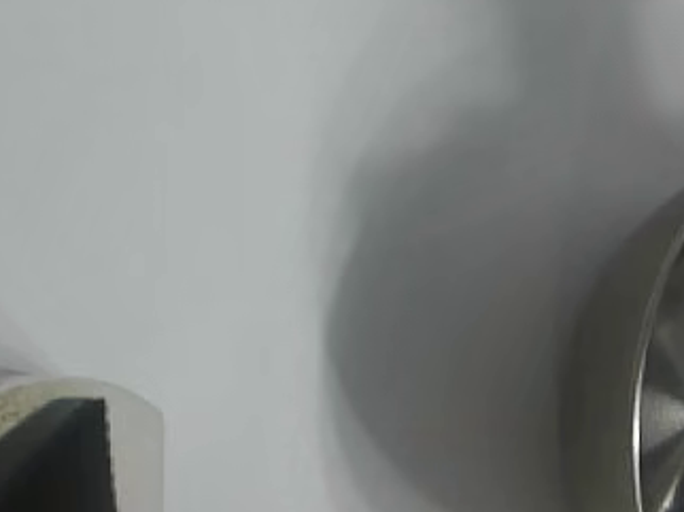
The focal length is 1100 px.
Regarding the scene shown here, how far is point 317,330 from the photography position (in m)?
0.39

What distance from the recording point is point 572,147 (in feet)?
1.42

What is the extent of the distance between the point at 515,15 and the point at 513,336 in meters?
0.13

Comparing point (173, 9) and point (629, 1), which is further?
point (629, 1)

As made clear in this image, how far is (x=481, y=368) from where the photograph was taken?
40.8 cm

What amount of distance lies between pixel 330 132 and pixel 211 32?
0.178ft

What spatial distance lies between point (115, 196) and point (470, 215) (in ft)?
0.44

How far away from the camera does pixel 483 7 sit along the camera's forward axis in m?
0.42

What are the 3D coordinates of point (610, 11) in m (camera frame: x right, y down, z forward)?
(0.112, -0.102, 0.444)

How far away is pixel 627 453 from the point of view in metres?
0.33

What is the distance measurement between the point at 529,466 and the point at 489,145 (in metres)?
0.12

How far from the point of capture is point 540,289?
16.61 inches

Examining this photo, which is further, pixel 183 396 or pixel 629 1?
pixel 629 1

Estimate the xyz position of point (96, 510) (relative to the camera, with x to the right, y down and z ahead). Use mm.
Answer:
(-25, 26, 117)

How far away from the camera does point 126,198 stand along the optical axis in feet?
1.19

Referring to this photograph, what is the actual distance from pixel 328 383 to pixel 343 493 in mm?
39

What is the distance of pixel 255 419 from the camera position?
376 millimetres

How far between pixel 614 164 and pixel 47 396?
239mm

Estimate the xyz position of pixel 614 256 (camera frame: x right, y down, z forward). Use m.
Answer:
(0.106, 0.000, 0.414)

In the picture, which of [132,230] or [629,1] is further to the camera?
[629,1]

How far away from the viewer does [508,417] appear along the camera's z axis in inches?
16.15
